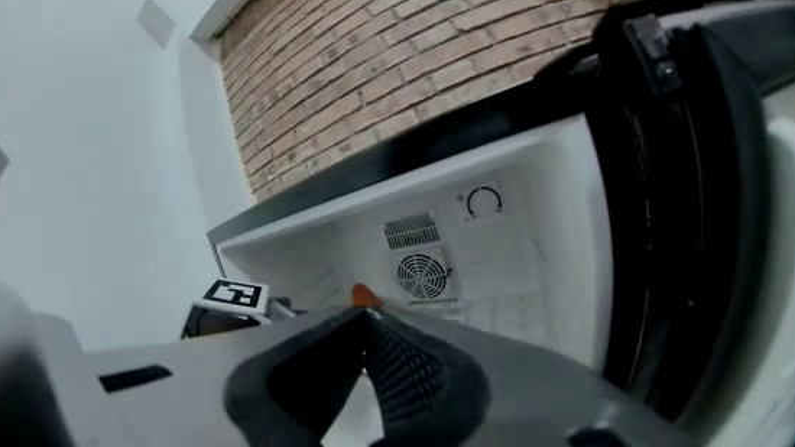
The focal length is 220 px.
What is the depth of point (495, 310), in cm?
25.7
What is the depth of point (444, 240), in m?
0.31
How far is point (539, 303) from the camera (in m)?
0.22
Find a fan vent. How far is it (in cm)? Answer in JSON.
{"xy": [421, 275], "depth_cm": 33.3}
